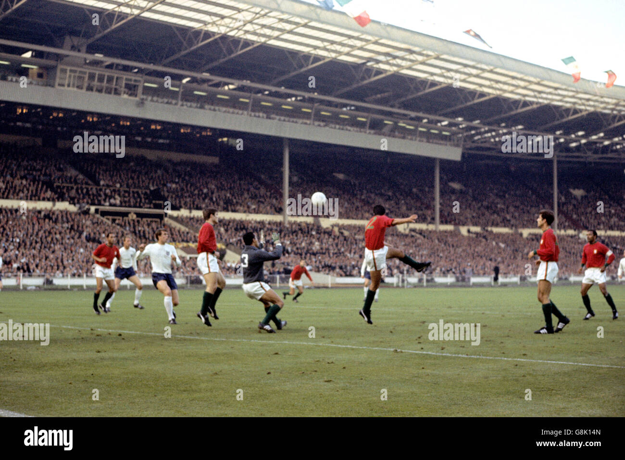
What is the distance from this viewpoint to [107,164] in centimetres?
5772

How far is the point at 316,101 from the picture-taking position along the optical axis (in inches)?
2472

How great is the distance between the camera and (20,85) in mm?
46531

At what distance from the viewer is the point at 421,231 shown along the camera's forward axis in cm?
6919

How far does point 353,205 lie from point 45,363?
59563mm

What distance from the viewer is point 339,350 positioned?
11.2m

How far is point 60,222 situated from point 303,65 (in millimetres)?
22076

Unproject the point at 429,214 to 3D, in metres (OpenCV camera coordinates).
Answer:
(12.37, -1.65, 73.38)

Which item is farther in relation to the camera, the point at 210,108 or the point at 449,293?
the point at 210,108

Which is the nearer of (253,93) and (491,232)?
(253,93)

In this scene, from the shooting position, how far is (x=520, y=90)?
206 feet

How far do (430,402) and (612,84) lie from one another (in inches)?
2379

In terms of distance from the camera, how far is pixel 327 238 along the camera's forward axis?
59938 mm

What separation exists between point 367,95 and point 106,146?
23.8 m

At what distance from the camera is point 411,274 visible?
2132 inches

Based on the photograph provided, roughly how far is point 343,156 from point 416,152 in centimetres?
981

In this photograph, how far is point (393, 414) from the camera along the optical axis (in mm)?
6277

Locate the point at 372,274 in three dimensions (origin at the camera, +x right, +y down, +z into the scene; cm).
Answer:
(132, 97, 1519)

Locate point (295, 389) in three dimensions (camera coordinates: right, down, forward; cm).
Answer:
(-19, 173, 757)

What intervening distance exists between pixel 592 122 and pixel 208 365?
72840 mm
